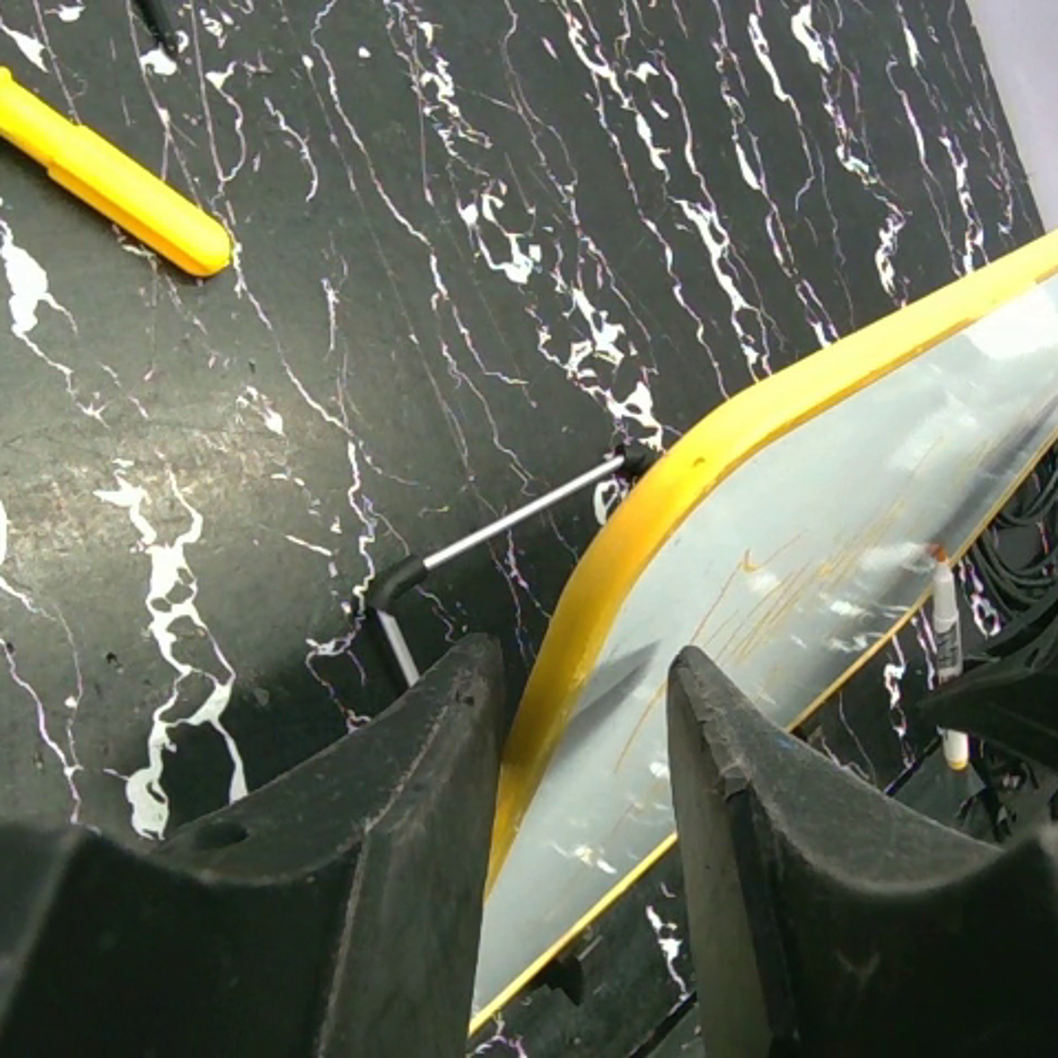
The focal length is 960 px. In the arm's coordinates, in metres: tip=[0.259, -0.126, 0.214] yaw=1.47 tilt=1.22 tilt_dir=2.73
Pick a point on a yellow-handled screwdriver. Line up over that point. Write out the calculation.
Yellow-handled screwdriver: pixel (109, 181)
Spot straight below the gripper: (189, 705)
Gap right in the picture ≈ -0.044 m
Gap up in the picture ≈ 0.160 m
Picture right, in the arm's axes = (cos(yaw), sin(yaw)) = (cos(1.47), sin(1.47)) = (0.101, 0.995)
Picture up, in the arm's axes = (-sin(yaw), cos(yaw)) = (-0.995, 0.101)
Move = gap right * picture right + gap up * picture up = -0.044 * (0.101, 0.995) + 0.160 * (-0.995, 0.101) = (-0.164, -0.028) m
New position = tip + move = (0.259, -0.126) + (-0.164, -0.028) = (0.095, -0.154) m
Length of the move = sqrt((-0.164)^2 + (-0.028)^2) = 0.166 m
Lined up before the move (within 0.02 m)? 0.166 >= 0.02, so no
